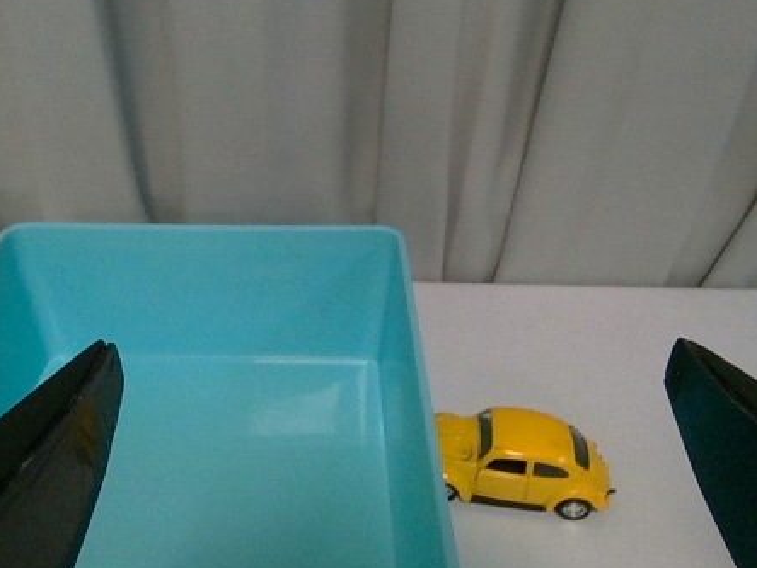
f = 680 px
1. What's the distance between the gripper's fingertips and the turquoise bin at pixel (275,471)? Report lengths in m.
0.31 m.
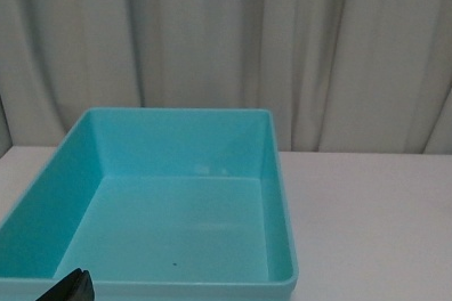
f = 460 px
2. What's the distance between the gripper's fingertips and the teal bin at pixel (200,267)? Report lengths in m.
0.38 m.
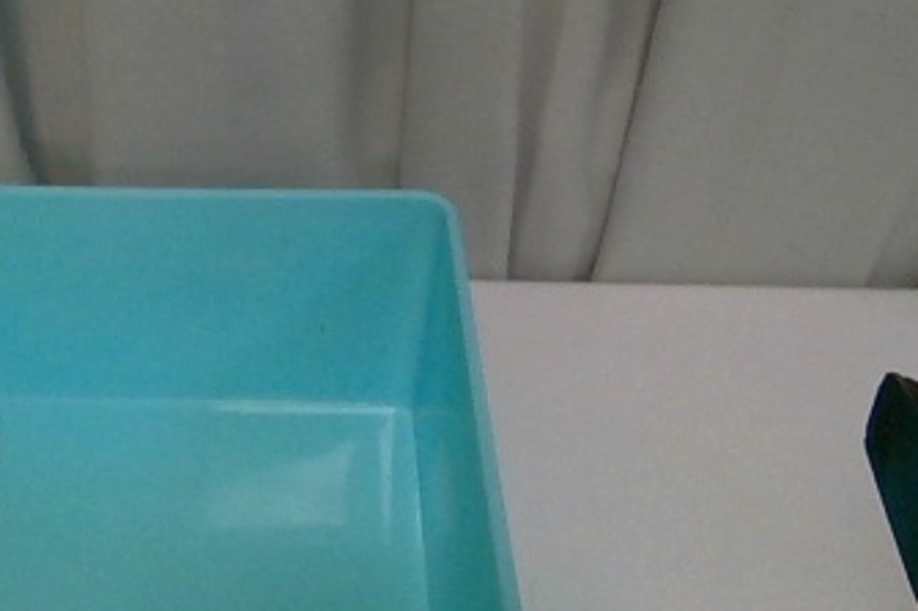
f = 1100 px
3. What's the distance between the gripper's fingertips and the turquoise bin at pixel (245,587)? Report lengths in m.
0.31 m.
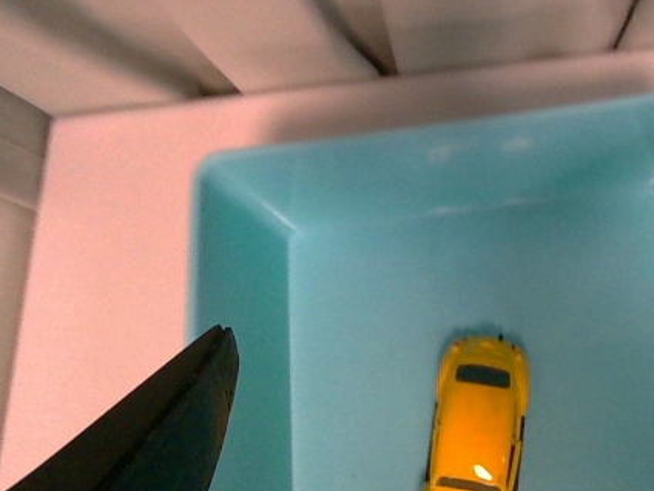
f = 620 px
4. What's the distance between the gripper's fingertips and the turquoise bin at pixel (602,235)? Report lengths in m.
0.27 m.
